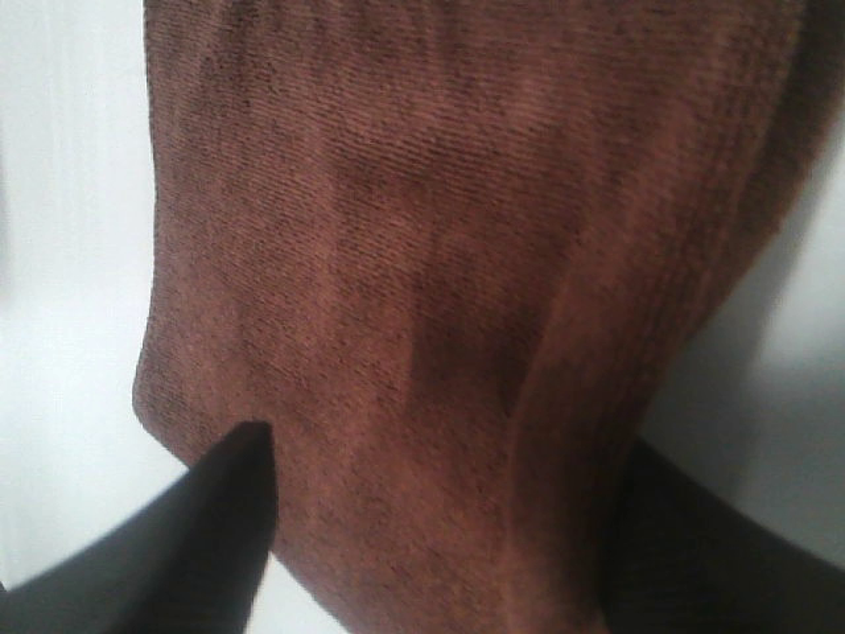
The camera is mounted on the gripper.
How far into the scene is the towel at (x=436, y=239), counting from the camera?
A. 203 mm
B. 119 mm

B

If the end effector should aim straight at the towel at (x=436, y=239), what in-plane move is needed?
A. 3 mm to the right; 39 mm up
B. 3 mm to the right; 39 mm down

A

